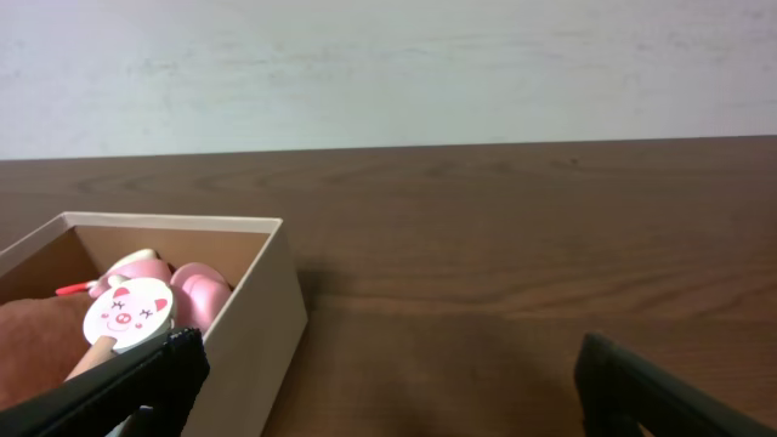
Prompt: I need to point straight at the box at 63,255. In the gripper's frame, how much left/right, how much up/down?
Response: Left by 24.6 cm, down by 7.9 cm

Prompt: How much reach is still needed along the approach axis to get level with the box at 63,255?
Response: 18.4 cm

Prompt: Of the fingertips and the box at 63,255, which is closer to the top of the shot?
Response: The box at 63,255

